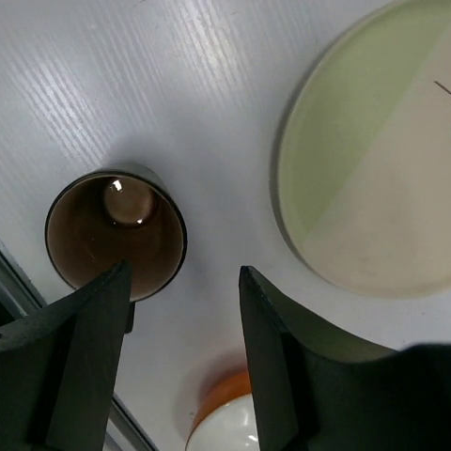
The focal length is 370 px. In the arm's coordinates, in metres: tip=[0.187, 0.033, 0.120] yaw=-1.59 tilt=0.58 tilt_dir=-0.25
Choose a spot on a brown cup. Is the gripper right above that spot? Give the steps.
Brown cup: pixel (116, 215)
Spot straight below the gripper: (176, 237)
Offset right in the image ~ -0.035 m
Offset up in the image ~ -0.008 m (as if seen from straight overhead; perspective puts the point's pixel above the landing spot)
Image right, in the arm's axes = (cos(yaw), sin(yaw)) = (cos(-1.59), sin(-1.59)) = (-0.019, -1.000)
Image up, in the arm's axes = (-sin(yaw), cos(yaw)) = (1.000, -0.019)
Move = offset right * image right + offset up * image up = -0.035 * (-0.019, -1.000) + (-0.008) * (1.000, -0.019) = (-0.007, 0.035) m
New position = tip + move = (0.187, 0.033) + (-0.007, 0.035) = (0.180, 0.068) m
Length of the move = sqrt((-0.007)**2 + 0.035**2) = 0.036 m
Lined up (within 0.02 m)? 0.036 >= 0.02, so no
